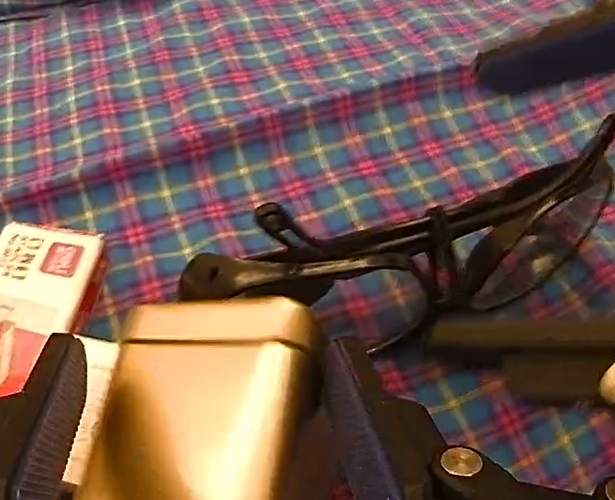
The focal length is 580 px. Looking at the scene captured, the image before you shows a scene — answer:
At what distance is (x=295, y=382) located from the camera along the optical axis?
115mm

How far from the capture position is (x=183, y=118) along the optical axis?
0.229 m

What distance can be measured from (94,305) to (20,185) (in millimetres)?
58

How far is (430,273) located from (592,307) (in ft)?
0.223

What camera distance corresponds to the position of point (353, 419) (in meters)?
0.098

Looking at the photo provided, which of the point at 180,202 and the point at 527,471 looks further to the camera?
the point at 180,202

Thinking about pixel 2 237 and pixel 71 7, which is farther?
pixel 71 7

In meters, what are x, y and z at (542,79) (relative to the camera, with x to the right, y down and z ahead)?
(0.068, -0.046, 0.150)

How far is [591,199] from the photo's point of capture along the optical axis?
181mm

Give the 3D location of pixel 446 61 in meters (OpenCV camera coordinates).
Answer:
(0.061, -0.078, 0.233)

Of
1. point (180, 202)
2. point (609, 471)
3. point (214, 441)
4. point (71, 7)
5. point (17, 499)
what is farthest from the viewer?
point (71, 7)

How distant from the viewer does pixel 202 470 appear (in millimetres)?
106

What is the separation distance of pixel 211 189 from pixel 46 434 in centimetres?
13.7

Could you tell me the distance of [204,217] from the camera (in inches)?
7.95

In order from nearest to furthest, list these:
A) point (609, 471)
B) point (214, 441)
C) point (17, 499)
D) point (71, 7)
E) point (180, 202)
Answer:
point (17, 499) < point (214, 441) < point (609, 471) < point (180, 202) < point (71, 7)

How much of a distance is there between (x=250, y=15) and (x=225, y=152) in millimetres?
101

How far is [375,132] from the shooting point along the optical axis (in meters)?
0.226

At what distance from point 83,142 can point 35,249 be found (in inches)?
2.57

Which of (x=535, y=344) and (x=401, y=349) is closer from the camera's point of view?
(x=535, y=344)

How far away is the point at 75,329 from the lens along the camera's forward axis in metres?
0.163

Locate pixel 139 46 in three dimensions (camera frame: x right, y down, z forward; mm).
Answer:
(-79, -98, 258)

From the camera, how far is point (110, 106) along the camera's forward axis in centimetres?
23.2

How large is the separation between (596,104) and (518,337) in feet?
0.555
